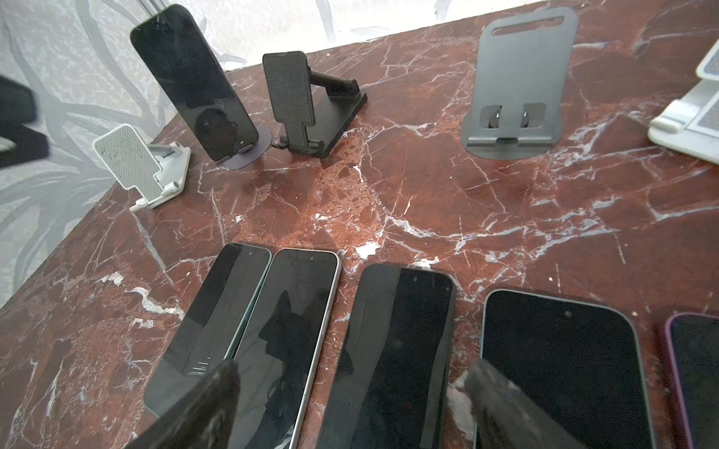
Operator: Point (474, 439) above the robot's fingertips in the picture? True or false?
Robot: False.
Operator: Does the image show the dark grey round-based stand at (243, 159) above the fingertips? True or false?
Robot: True.
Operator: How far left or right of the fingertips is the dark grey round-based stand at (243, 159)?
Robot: Should be 152 millimetres left.
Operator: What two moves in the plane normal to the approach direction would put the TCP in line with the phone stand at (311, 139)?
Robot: 43 millimetres left and 39 millimetres up to line up with the phone stand at (311, 139).
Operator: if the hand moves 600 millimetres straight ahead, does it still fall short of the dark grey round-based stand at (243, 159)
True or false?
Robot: false
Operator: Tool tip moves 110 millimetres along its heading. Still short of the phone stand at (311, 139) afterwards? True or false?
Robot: true
